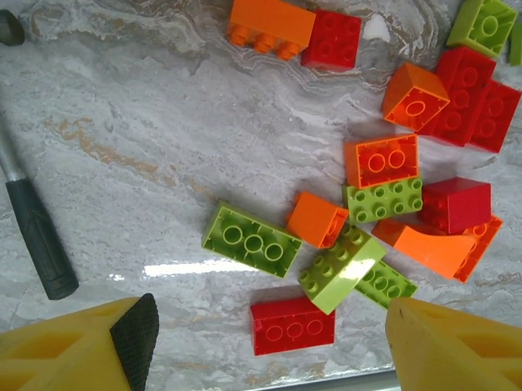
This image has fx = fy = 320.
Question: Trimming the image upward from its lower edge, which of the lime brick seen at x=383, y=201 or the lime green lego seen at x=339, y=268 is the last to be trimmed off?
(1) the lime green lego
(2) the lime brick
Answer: 2

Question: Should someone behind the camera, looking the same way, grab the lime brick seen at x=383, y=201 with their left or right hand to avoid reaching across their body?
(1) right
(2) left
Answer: 1

